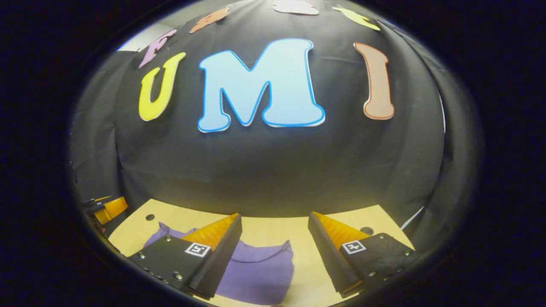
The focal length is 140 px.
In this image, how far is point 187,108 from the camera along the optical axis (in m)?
0.34

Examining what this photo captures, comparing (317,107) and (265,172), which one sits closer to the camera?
(317,107)

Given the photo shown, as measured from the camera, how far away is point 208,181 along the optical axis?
0.41 m

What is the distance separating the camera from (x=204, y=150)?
0.37 m

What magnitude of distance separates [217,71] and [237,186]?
0.40 meters

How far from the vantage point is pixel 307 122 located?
308 millimetres

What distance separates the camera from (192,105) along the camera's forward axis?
0.34m

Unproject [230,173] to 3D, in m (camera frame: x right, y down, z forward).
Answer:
(-0.130, 0.057, 0.390)

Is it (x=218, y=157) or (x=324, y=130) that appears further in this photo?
(x=218, y=157)

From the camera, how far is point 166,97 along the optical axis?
0.33 metres

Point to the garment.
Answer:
(260,273)

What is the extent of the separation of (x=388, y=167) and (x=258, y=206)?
1.607 feet

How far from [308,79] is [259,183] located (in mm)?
348

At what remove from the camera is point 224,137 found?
1.158 ft

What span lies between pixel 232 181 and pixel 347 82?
1.495 ft

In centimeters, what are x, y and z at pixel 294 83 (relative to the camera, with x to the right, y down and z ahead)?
(4.9, -19.6, 27.9)

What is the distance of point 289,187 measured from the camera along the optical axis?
39.5 centimetres
